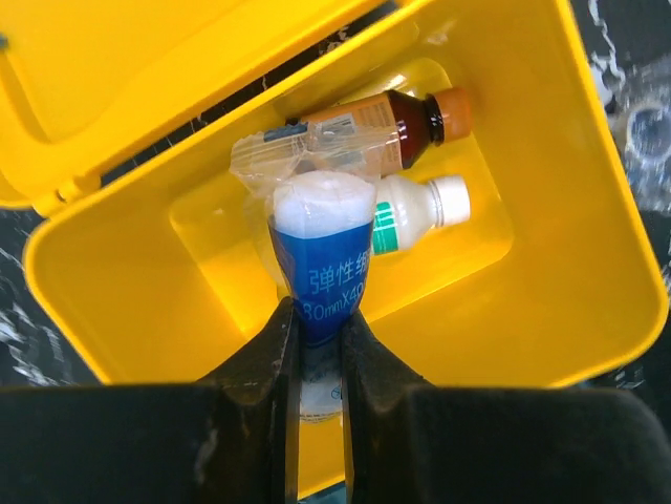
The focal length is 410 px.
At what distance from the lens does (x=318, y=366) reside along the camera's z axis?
128 millimetres

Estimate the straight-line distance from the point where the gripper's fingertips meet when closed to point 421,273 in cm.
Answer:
14.7

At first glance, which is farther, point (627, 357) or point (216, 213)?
point (216, 213)

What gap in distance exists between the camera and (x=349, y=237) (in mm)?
111

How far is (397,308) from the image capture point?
287mm

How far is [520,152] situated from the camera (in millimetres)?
206

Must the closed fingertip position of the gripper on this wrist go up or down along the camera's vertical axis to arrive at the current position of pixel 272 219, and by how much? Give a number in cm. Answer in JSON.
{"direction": "up", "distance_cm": 2.8}

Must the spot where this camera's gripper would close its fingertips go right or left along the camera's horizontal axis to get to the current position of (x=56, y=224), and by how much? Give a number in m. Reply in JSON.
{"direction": "left", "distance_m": 0.099}

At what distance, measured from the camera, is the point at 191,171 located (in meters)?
0.209

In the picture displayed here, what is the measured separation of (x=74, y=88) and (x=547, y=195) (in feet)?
0.729

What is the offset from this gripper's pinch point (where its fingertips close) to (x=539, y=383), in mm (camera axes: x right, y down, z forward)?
(91, 35, 23)

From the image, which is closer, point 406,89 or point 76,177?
point 76,177

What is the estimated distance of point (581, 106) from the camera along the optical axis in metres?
0.140

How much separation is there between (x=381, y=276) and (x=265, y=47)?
6.94 inches

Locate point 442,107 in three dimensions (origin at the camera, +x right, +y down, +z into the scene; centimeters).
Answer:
(6.1, -7.8, 21.7)

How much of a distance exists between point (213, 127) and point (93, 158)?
1.99 inches

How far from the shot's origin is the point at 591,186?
0.158 m

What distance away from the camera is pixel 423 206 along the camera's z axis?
22.8 cm

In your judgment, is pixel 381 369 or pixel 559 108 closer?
pixel 381 369

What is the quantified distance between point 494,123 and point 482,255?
93mm

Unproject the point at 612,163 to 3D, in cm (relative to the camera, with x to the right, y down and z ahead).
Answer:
(9.8, -3.1, 14.0)

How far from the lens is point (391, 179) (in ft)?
0.756

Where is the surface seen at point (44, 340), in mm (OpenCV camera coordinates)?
(-214, 65, 307)

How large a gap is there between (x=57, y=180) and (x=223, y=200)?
0.118 meters

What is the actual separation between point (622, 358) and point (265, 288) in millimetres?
203

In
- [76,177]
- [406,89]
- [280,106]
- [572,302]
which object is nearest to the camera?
[76,177]

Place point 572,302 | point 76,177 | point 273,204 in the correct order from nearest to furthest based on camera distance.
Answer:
point 273,204, point 76,177, point 572,302
